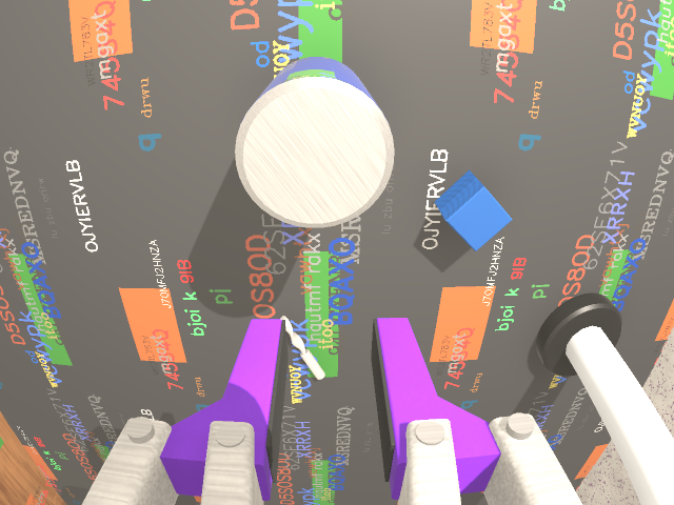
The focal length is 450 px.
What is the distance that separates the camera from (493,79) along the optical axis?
27.6 cm

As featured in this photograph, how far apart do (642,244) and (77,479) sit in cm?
75.1

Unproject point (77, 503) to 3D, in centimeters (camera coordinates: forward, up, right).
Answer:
(54.7, -40.1, -41.0)

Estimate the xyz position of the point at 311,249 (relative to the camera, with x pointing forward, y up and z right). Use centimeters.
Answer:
(33.6, 0.2, -1.9)

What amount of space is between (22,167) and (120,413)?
28.3 centimetres

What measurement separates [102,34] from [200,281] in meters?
0.204

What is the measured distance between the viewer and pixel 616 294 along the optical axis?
370 millimetres

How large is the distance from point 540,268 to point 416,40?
0.213 m

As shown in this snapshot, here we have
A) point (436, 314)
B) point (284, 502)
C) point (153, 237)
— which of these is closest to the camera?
point (153, 237)

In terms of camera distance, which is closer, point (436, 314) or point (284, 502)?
point (436, 314)

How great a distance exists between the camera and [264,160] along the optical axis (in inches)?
6.92

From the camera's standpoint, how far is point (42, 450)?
475 mm

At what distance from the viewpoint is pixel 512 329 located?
38.3 centimetres

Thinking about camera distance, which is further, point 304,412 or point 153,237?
point 304,412

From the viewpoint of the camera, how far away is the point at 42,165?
0.954 feet

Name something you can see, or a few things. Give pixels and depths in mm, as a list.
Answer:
- cube (472, 210): 286 mm
- can (315, 145): 174 mm

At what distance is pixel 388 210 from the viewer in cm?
32.2

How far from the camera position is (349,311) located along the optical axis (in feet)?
1.199
